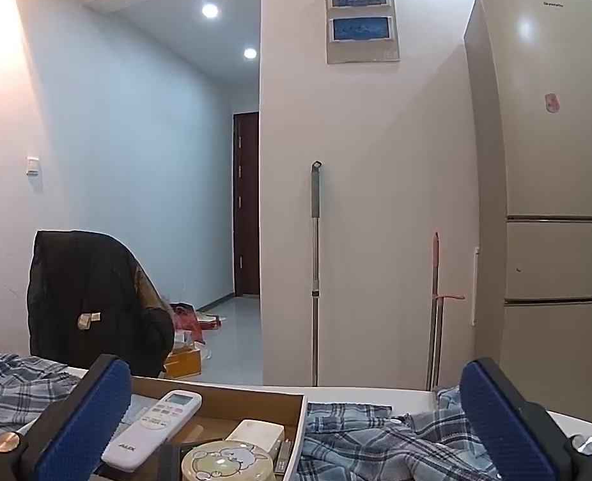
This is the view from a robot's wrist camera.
Q1. So how far is the spot at pixel (215,235) from the spot at pixel (169,317)? I need it in feet.
A1. 9.0

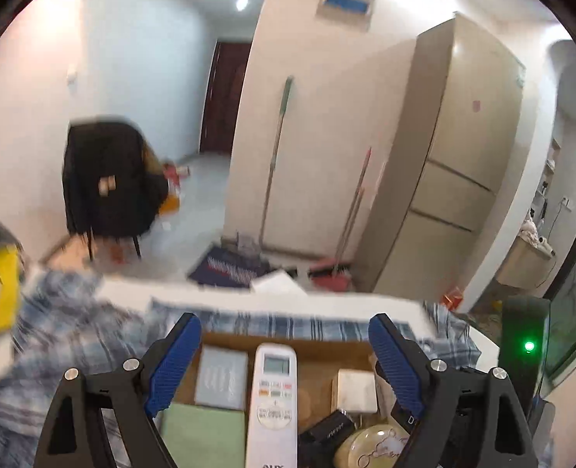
Q2. So how far is the spot at pixel (402,286) from the spot at pixel (95,187)? I need it in feet.
A2. 5.8

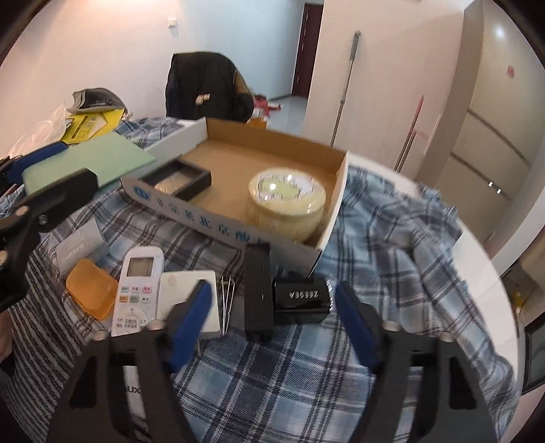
Q3. So how far is the spot at pixel (270,93) from the spot at pixel (218,112)? I need it in feet.
A3. 8.1

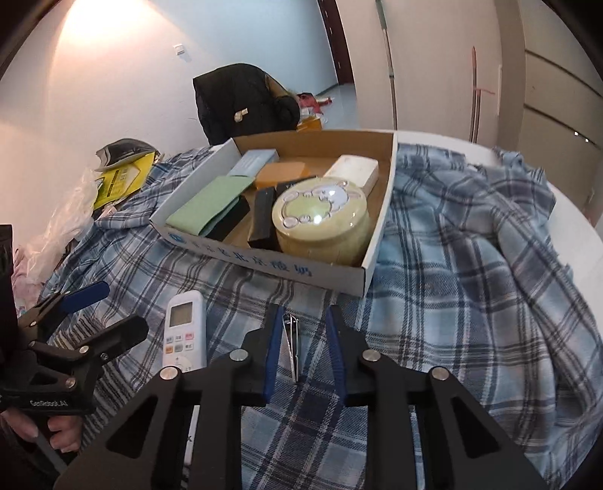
Q4. So how far is the spot at pixel (408,316) from the spot at pixel (276,210)? I need it in feet.
A4. 0.4

